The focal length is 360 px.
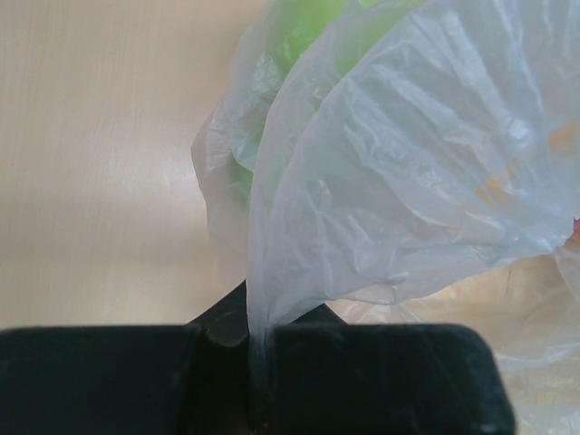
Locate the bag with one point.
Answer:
[362,180]

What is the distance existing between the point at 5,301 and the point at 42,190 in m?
0.075

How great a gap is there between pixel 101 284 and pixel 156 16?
186 mm

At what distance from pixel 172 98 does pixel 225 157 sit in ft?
0.186

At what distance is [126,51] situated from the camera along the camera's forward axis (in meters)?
0.237

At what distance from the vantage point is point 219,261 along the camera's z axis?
0.249 meters

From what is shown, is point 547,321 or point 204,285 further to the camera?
point 547,321

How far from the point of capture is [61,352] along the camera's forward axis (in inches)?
1.33

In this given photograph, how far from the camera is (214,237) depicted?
24.8 cm

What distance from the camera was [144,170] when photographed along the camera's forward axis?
240 mm

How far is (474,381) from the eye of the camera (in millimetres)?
32

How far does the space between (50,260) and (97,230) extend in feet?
0.115

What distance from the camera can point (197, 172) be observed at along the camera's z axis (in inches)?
9.63

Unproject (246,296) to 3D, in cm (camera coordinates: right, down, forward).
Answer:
(-1.3, 2.0, 9.8)

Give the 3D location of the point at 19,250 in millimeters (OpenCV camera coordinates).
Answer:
(-177, 18, 227)

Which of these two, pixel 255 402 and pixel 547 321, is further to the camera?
pixel 547 321

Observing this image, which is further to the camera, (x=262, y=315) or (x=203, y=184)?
(x=203, y=184)

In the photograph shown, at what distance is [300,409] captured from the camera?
31 millimetres
